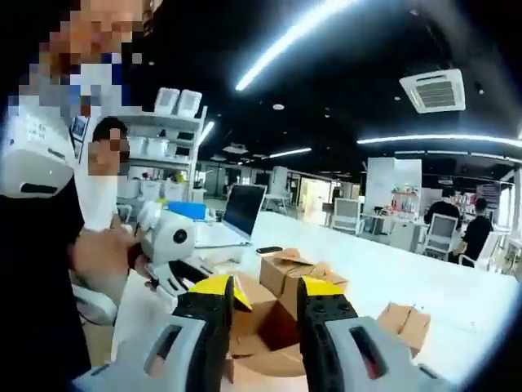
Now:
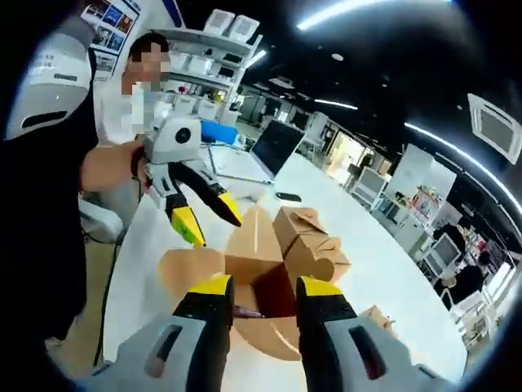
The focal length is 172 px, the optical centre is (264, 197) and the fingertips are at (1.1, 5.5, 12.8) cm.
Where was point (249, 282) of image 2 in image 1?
[253, 329]
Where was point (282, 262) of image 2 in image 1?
[276, 300]
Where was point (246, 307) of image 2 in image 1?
[256, 353]
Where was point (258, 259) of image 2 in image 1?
[252, 304]
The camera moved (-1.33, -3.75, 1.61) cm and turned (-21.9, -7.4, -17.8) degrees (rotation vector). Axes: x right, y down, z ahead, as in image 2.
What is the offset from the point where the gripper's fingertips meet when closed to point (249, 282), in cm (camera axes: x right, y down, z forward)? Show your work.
Same point in image 1: (253, 329)
Lens distortion: too large to triangulate
Estimated depth ≈ 28.2 cm
Right of the camera ≈ -2.7 cm
Down from the camera ≈ 15.3 cm
From the fingertips = (right, down, depth) − fingertips = (-2.7, 15.3, 28.2) − (1.1, 5.5, 12.8) = (-3.8, 9.8, 15.4) cm
Between the fingers? no
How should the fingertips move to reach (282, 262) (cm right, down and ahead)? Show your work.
Same point in image 1: (276, 300)
Lens distortion: too large to triangulate
Estimated depth ≈ 26.1 cm
Right of the camera ≈ 2.9 cm
Down from the camera ≈ 10.5 cm
From the fingertips = (right, down, depth) − fingertips = (2.9, 10.5, 26.1) − (1.1, 5.5, 12.8) = (1.8, 5.0, 13.3) cm
Between the fingers? no
